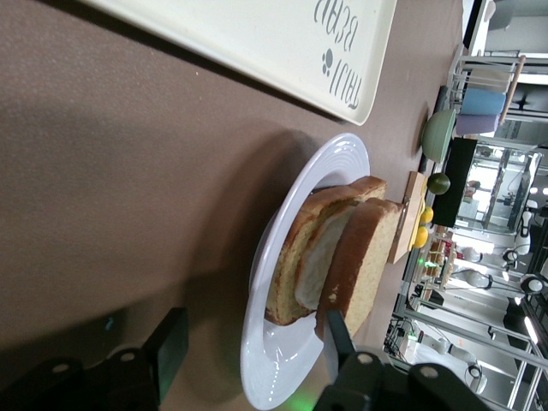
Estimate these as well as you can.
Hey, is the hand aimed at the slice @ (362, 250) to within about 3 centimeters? nope
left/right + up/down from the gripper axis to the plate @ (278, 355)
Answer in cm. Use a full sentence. The gripper should go 1 centimeter to the right and 6 centimeters down.
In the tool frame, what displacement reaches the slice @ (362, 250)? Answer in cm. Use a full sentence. It's 6 centimeters right, 3 centimeters up and 4 centimeters forward in the gripper's frame.
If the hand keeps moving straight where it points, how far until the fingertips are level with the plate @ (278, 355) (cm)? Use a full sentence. Moving straight along its axis, the tool tip reaches the level of the plate @ (278, 355) after 8 centimeters.
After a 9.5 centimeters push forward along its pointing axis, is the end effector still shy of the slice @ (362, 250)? nope
